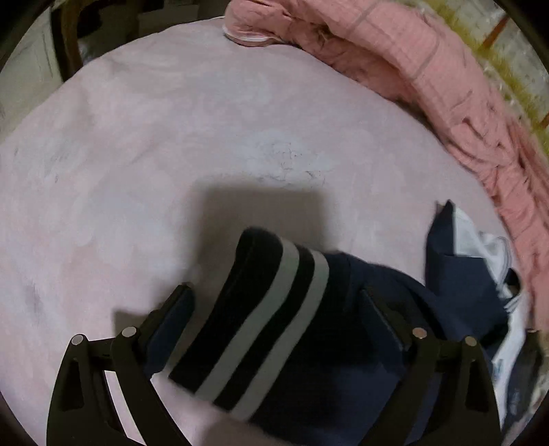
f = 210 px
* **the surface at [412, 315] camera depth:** 11.6 cm
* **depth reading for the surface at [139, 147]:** 13.0 cm
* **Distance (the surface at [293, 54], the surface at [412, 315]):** 39.1 cm
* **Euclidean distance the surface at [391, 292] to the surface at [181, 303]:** 13.0 cm
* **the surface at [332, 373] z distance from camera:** 9.4 cm
